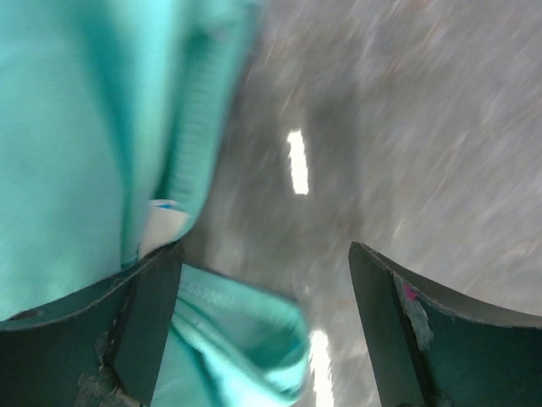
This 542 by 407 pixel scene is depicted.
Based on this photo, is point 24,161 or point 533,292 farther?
point 533,292

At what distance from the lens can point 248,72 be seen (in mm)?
133

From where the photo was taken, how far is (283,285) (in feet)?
0.54

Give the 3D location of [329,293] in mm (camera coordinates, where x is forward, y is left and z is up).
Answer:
(166, -29, -45)

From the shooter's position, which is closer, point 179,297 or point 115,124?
point 115,124

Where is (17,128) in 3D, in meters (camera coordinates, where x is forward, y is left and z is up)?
(0.107, 0.083, 0.024)

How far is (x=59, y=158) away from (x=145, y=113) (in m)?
0.03

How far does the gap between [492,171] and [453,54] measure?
5.6cm

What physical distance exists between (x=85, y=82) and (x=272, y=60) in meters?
0.07

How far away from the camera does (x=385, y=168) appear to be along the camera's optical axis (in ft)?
0.49

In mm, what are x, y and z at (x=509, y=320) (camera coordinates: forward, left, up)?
(65, -47, -23)

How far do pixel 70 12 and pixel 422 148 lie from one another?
0.475 ft

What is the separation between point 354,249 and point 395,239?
2.8cm

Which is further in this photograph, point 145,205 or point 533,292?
point 533,292

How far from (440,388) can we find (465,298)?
2.4 cm

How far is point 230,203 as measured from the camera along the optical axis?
148mm

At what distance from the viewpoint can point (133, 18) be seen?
0.11 meters

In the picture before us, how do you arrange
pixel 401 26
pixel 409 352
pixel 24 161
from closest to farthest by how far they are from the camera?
pixel 409 352 → pixel 24 161 → pixel 401 26

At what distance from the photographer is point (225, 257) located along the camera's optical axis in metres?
0.16

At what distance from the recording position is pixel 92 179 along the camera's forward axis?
118 millimetres

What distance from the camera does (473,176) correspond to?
15.3cm

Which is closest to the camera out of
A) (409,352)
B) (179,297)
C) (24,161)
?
(409,352)

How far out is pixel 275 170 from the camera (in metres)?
0.15
